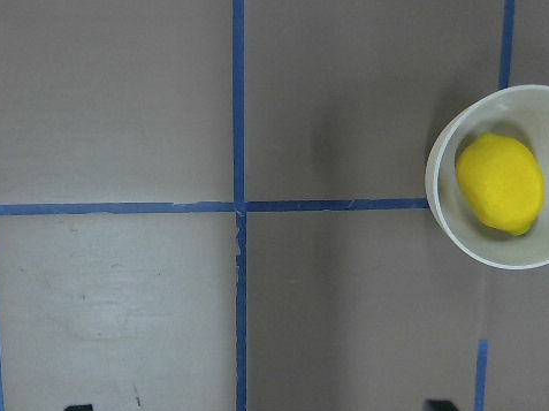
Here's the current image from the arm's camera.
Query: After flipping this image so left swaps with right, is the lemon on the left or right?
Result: Left
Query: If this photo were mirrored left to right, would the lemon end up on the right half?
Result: No
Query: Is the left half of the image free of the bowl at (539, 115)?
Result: Yes
